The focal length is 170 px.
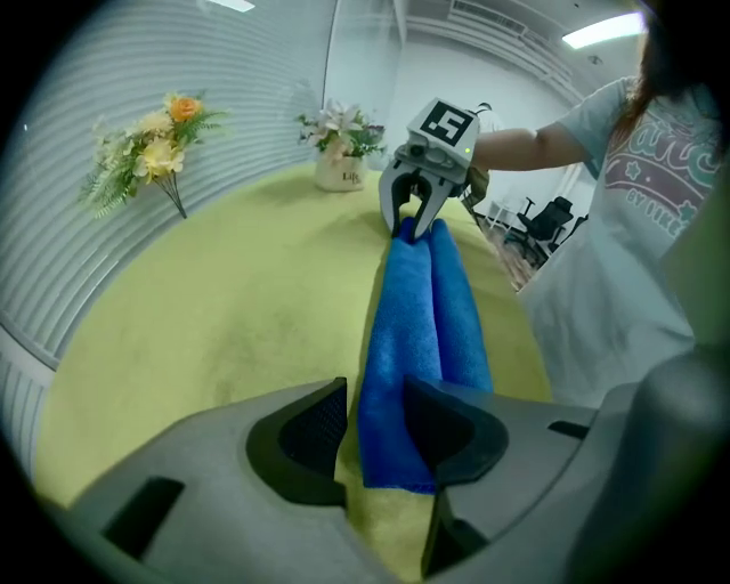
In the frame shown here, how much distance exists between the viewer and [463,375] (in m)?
0.105

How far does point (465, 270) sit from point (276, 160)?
0.642 m

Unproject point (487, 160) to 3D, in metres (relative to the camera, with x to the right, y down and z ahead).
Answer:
(0.199, -0.225, 0.219)

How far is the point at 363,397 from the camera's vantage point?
0.326 feet

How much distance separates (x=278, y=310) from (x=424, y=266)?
0.153 meters

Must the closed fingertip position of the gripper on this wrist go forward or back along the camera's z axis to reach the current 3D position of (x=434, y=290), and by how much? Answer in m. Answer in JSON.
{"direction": "forward", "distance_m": 0.053}

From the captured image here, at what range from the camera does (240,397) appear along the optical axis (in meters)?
0.089

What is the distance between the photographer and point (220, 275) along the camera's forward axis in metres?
0.154

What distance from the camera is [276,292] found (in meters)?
0.151

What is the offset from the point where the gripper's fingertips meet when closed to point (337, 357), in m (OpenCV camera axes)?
(-0.033, -0.005, 0.011)

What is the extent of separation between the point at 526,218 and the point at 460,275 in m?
3.335

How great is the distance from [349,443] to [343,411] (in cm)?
1.9

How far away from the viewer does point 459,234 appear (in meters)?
0.294

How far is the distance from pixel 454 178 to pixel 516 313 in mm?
193

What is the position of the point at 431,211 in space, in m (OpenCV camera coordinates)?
(0.080, -0.107, 0.211)

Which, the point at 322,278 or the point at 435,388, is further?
the point at 322,278

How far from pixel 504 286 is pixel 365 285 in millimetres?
197

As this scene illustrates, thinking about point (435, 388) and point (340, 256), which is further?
point (340, 256)

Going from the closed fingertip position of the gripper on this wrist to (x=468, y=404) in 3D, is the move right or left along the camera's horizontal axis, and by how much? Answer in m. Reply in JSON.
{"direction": "right", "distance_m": 0.032}

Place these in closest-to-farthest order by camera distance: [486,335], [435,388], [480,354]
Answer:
[435,388] < [480,354] < [486,335]

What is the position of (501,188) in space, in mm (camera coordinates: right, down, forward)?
(2311, -1835, 2371)

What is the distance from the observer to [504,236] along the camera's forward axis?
98.17 inches

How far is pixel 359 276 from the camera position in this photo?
0.593 feet

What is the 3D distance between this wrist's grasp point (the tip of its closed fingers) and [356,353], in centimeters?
2.5

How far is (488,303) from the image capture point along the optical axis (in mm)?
181

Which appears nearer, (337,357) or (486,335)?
(337,357)

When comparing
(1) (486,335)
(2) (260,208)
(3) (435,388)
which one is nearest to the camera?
(3) (435,388)
